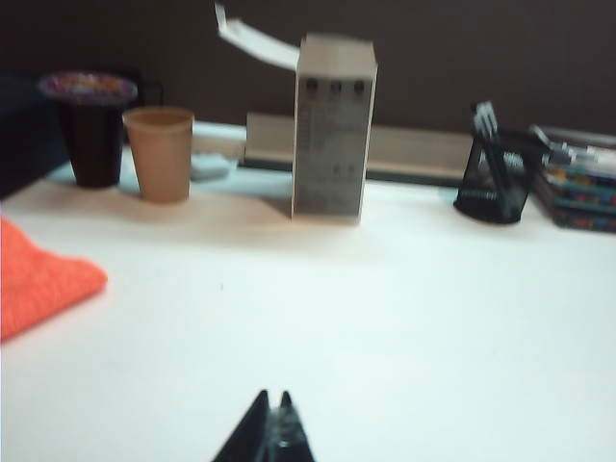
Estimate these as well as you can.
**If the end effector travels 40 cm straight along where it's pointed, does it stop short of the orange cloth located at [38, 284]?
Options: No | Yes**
No

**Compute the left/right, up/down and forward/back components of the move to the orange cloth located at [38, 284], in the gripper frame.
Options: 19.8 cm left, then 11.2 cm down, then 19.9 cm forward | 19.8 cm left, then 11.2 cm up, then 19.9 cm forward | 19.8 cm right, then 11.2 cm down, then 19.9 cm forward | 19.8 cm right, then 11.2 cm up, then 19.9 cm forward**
19.8 cm left, then 11.2 cm down, then 19.9 cm forward

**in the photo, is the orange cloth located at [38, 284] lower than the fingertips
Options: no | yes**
no

